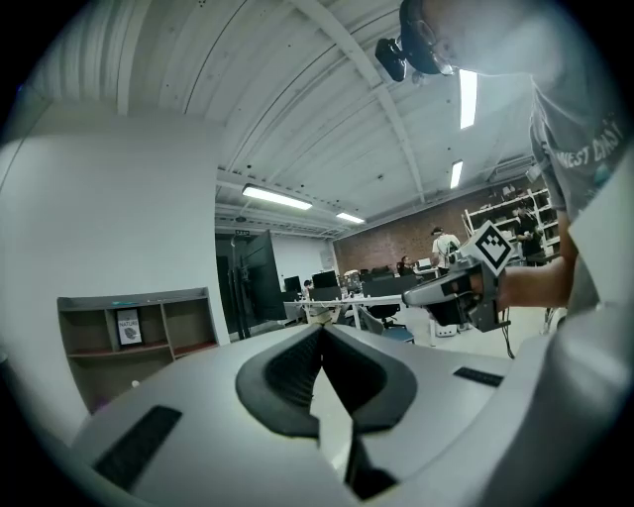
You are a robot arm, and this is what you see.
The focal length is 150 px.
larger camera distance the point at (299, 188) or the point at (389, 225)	The point at (389, 225).
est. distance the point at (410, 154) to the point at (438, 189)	8ft.
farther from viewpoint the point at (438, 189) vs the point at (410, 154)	The point at (438, 189).
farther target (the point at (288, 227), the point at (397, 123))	The point at (288, 227).
